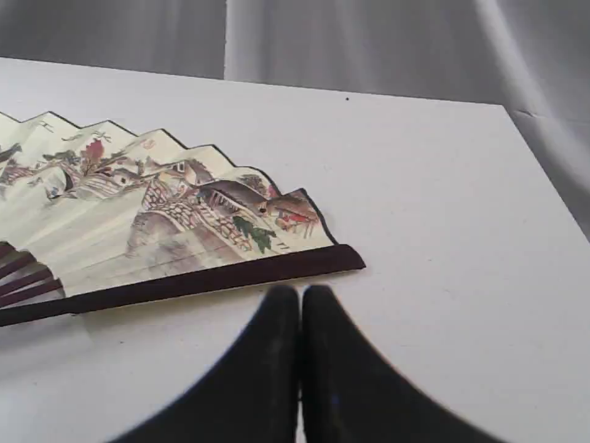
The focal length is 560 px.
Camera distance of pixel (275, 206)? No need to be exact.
45cm from the camera.
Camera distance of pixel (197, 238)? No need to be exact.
40cm from the camera.
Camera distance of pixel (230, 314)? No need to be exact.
36cm from the camera.
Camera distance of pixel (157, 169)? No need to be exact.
48cm from the camera.
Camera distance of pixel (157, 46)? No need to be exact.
140cm from the camera.
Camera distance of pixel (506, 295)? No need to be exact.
40cm from the camera.
